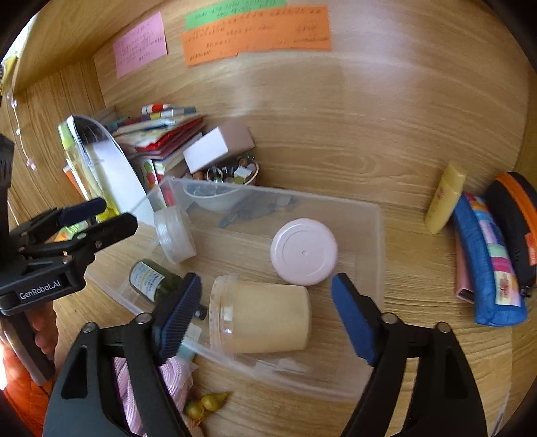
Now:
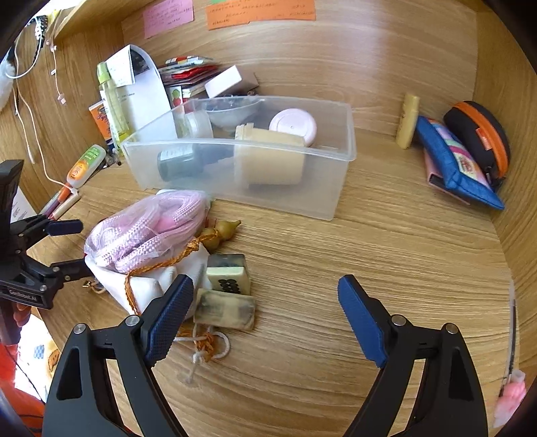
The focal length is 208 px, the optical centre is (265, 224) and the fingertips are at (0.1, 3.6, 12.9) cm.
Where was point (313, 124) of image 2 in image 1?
[332, 246]
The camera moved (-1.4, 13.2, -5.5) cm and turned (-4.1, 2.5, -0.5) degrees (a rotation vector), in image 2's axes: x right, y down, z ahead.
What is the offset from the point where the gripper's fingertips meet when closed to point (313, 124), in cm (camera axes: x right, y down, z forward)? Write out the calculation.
In image 1: (332, 246)
Lens distortion: too large to triangulate
Depth by eye ≈ 23.3 cm
Right of the camera ≈ 5.9 cm
Down from the camera ≈ -12.3 cm
Offset = (right, down, depth) - fingertips = (5.9, -12.3, 23.3) - (0.1, 3.6, 12.9) = (5.8, -15.9, 10.4) cm
Would closing now pinch that exact spot? no
